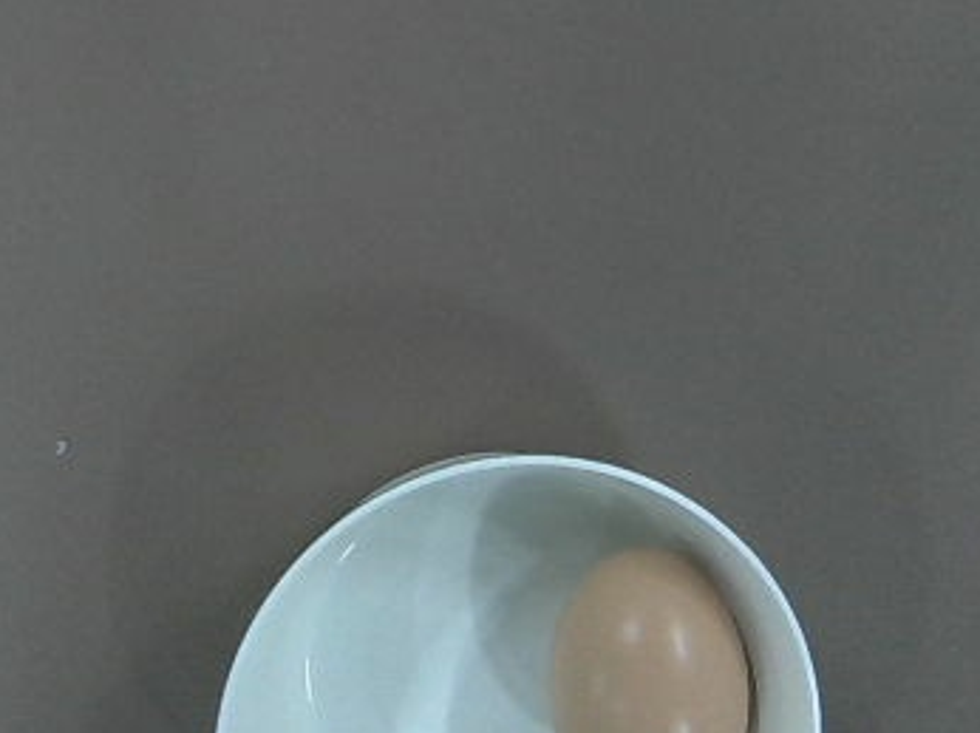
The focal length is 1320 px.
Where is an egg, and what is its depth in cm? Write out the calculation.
Pixel: (650, 658)
Edge pixels: (553, 690), (749, 690)
Apparent span = 749 - 553 = 196 px
True span ≈ 4.1 cm
Depth = focal length · true span / apparent span = 1320 · 4.1 / 196 = 27.6 cm
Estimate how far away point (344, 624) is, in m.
0.300
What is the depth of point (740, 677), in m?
0.280
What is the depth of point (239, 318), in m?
0.293
